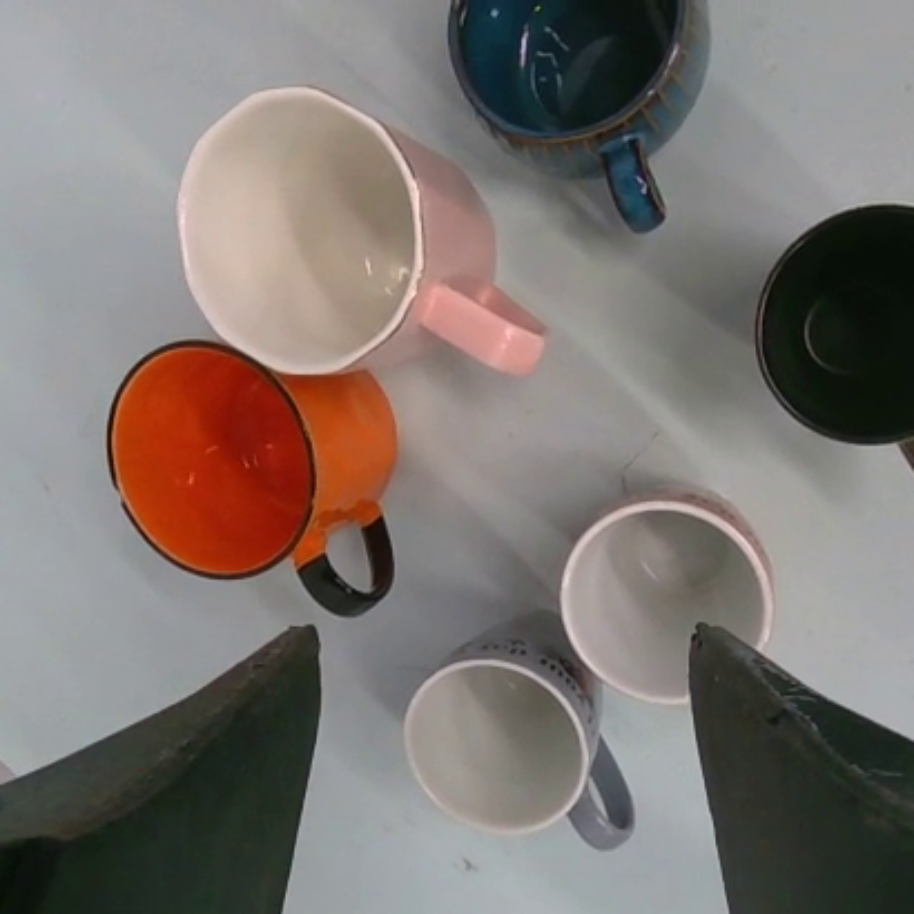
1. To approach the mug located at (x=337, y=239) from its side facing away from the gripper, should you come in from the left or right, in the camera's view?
left
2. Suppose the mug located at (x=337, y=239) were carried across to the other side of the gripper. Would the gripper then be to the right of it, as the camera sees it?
no
